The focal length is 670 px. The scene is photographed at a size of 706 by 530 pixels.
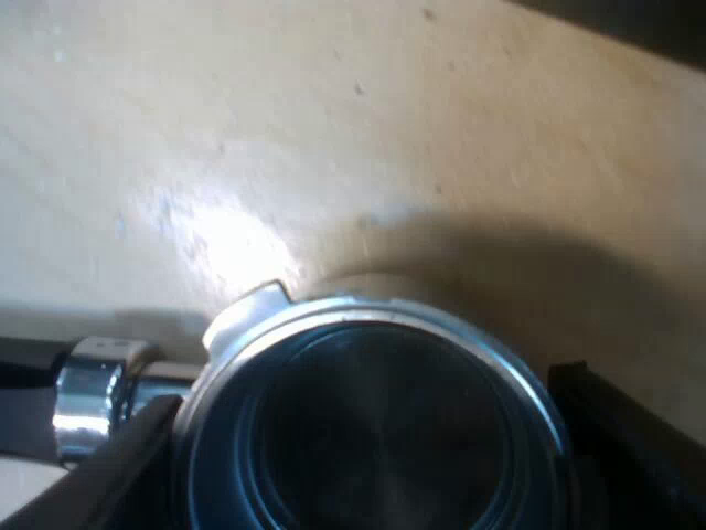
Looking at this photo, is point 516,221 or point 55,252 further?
point 55,252

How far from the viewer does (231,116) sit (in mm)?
132

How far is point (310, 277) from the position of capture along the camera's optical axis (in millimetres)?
136

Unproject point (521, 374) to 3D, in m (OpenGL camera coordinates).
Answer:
(0.022, -0.014, -0.095)

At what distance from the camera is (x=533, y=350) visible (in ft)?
0.428

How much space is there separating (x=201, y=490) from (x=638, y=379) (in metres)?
0.081

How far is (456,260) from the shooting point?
129 millimetres

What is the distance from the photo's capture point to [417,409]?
0.117m

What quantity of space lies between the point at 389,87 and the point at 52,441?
9.0cm

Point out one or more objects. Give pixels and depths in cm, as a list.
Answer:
- round metal basket (375, 431): 11.7 cm

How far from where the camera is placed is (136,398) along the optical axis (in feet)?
0.414

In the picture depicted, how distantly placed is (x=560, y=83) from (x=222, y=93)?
0.063 meters

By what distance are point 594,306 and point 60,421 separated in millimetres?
100

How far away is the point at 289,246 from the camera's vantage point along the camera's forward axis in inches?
5.33

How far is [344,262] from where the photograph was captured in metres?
0.134

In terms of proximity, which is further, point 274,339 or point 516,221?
point 516,221

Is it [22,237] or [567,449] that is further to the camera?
[22,237]

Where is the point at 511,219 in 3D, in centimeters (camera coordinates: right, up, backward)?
(2.8, 1.1, -12.6)
